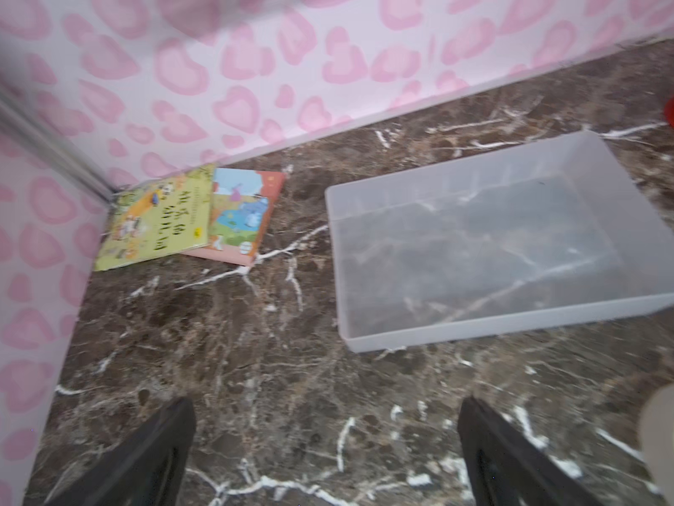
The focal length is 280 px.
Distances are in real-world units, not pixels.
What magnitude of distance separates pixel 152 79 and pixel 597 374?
0.61 meters

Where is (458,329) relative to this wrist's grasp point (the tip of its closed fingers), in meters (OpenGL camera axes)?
(0.112, -0.015, -0.163)

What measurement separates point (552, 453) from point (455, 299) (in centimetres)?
13.7

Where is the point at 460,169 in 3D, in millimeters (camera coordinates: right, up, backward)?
(142, 90, -333)

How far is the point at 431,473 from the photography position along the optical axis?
0.25 m

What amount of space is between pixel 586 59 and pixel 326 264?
489 millimetres

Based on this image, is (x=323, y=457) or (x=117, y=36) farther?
(x=117, y=36)

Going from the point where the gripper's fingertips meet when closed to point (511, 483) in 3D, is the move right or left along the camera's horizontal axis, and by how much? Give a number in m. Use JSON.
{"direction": "right", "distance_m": 0.047}

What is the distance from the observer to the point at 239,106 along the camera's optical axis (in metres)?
0.43

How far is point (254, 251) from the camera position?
373 millimetres

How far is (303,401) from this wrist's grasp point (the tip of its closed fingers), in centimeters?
21.5

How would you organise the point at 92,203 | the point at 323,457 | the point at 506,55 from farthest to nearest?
the point at 92,203 > the point at 506,55 > the point at 323,457

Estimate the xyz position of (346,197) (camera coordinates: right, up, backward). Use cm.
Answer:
(1.0, 6.4, -35.0)

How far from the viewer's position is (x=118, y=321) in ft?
1.21

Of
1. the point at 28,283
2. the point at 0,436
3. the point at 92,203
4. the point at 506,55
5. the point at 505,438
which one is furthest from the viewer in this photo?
the point at 92,203

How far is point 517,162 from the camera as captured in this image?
1.093 feet

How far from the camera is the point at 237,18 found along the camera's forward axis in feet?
1.15

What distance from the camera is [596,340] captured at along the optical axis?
0.887 feet

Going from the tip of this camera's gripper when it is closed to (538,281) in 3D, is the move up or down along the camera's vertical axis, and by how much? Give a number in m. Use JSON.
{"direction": "up", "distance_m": 0.023}

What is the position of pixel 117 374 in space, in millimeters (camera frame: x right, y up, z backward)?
(-267, -138, -334)

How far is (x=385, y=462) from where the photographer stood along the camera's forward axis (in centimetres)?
25.4

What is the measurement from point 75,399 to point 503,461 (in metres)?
0.46

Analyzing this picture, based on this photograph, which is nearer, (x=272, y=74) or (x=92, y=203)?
(x=272, y=74)

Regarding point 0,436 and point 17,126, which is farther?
point 17,126

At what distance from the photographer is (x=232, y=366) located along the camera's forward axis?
1.038 feet

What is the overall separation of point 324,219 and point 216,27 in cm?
26.7
